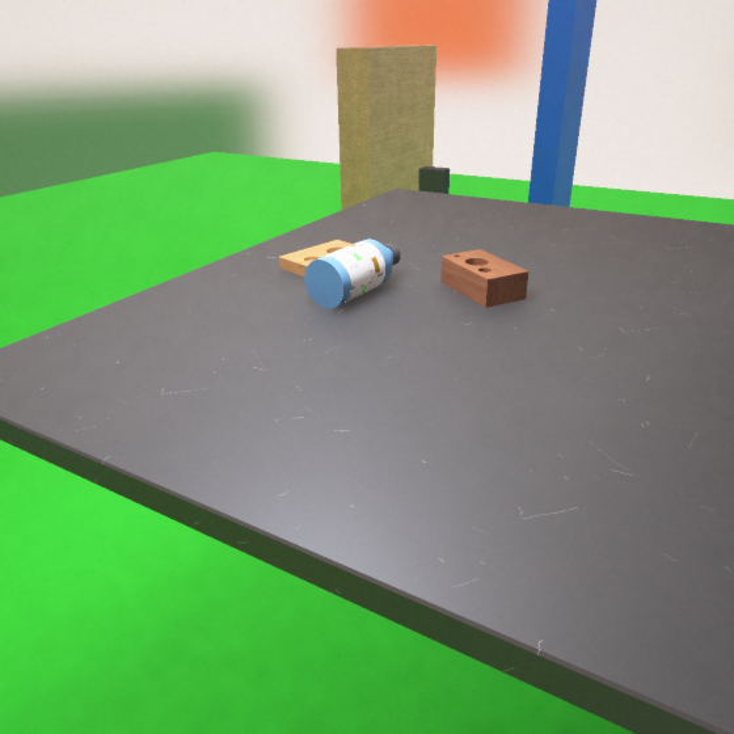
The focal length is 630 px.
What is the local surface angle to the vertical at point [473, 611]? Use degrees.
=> 90 degrees
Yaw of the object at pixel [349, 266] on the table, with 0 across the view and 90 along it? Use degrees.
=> 53 degrees
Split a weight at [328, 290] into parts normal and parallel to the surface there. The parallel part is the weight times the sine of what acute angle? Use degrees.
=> 90 degrees
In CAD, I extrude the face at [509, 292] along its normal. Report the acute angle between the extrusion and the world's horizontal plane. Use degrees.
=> 0 degrees
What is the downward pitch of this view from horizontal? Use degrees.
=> 28 degrees
